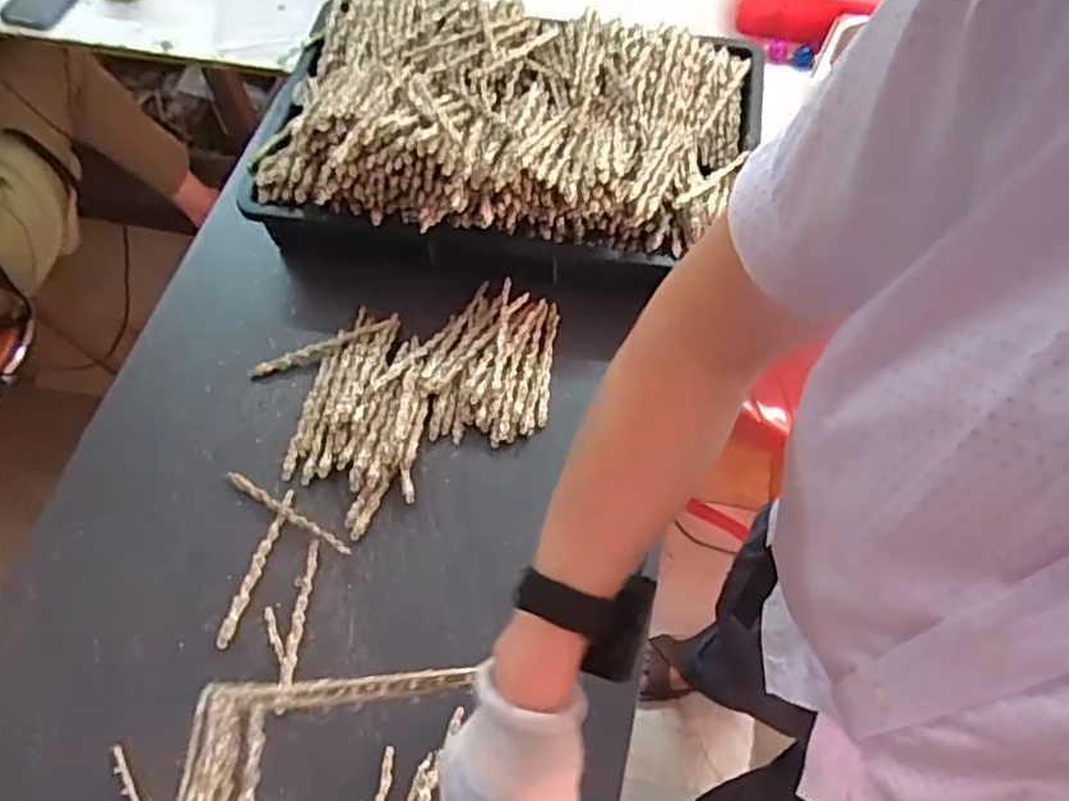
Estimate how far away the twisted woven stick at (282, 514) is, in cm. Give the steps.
Edge pixels: (231, 472), (350, 553)
Real size ≈ 14.2 cm
Size in pixels = √((350 − 231)² + (553 − 472)²) = 144 px
Focal length ≈ 730 px
Depth = focal length × real size / size in pixels = 730 × 14.2 / 144 = 72.0 cm
